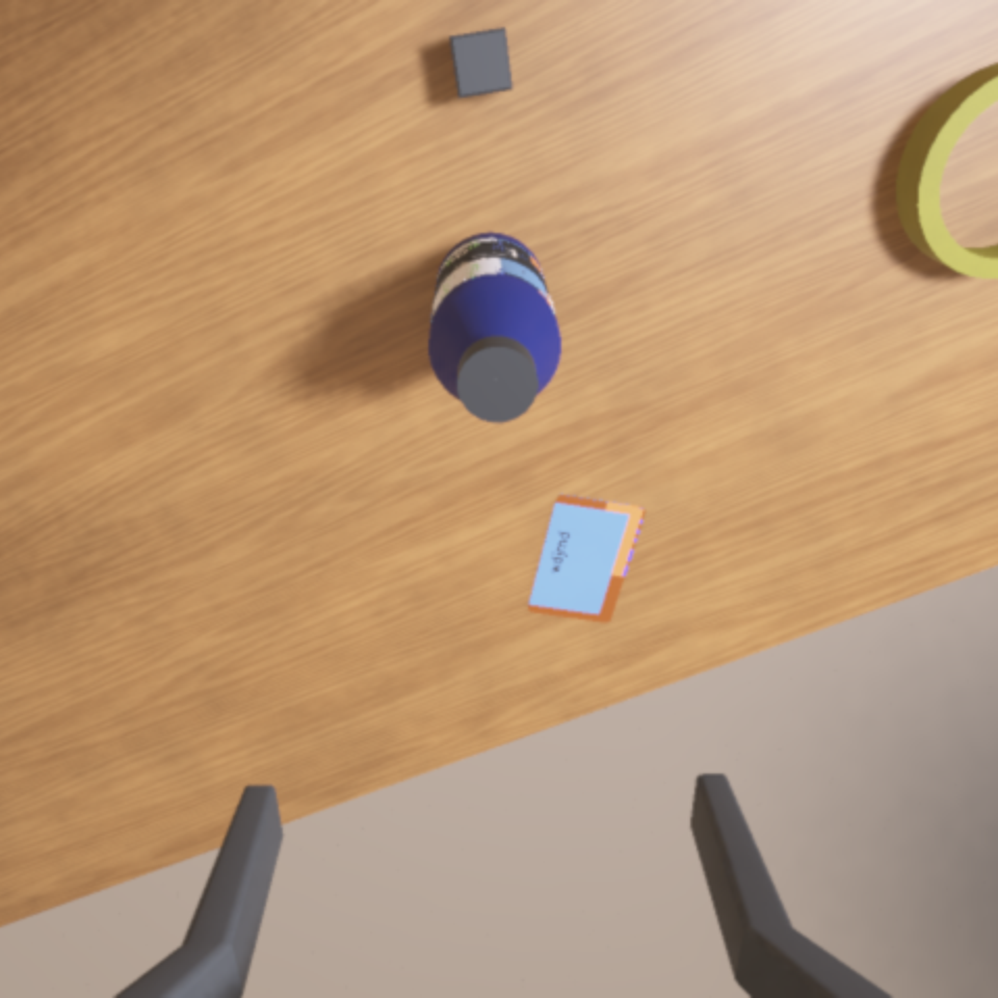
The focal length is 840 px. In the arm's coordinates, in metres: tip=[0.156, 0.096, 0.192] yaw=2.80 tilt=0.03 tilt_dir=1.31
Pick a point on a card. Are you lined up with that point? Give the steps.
Card: pixel (585, 558)
Where the gripper would land: (478, 403)
Offset right in the image ≈ 0.063 m
Offset up in the image ≈ -0.159 m
Image right, in the arm's axes = (cos(yaw), sin(yaw)) = (cos(2.80), sin(2.80)) = (-0.942, 0.335)
Image up, in the arm's axes = (-sin(yaw), cos(yaw)) = (-0.335, -0.942)
Move = offset right * image right + offset up * image up = 0.063 * (-0.942, 0.335) + (-0.159) * (-0.335, -0.942) = (-0.006, 0.171) m
Goal = tip + move = (0.156, 0.096) + (-0.006, 0.171) = (0.150, 0.267) m
Distance to move = sqrt((-0.006)^2 + 0.171^2) = 0.171 m
Lined up (within 0.02 m)? 0.171 >= 0.02, so no
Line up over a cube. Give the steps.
Cube: pixel (481, 63)
Where the gripper would land: (478, 403)
Offset right in the image ≈ 0.003 m
Offset up in the image ≈ 0.110 m
Image right, in the arm's axes = (cos(yaw), sin(yaw)) = (cos(2.80), sin(2.80)) = (-0.942, 0.335)
Image up, in the arm's axes = (-sin(yaw), cos(yaw)) = (-0.335, -0.942)
Move = offset right * image right + offset up * image up = 0.003 * (-0.942, 0.335) + 0.110 * (-0.335, -0.942) = (-0.040, -0.103) m
Goal = tip + move = (0.156, 0.096) + (-0.040, -0.103) = (0.116, -0.007) m
Distance to move = sqrt((-0.040)^2 + (-0.103)^2) = 0.110 m
Lined up before moving (within 0.02 m)? 0.110 >= 0.02, so no
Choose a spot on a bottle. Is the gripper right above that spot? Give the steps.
Bottle: pixel (493, 327)
Where the gripper would land: (478, 403)
Offset right in the image ≈ 0.006 m
Offset up in the image ≈ 0.023 m
Image right, in the arm's axes = (cos(yaw), sin(yaw)) = (cos(2.80), sin(2.80)) = (-0.942, 0.335)
Image up, in the arm's axes = (-sin(yaw), cos(yaw)) = (-0.335, -0.942)
Move = offset right * image right + offset up * image up = 0.006 * (-0.942, 0.335) + 0.023 * (-0.335, -0.942) = (-0.013, -0.020) m
Goal = tip + move = (0.156, 0.096) + (-0.013, -0.020) = (0.143, 0.076) m
Distance to move = sqrt((-0.013)^2 + (-0.020)^2) = 0.024 m
Lined up (within 0.02 m)? 0.024 >= 0.02, so no
